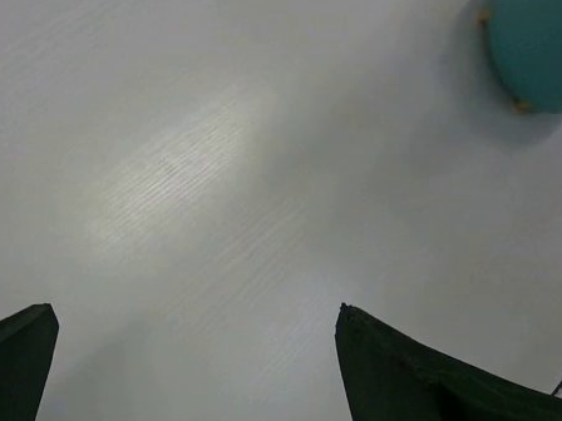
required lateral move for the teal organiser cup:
right
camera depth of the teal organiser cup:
0.393 m
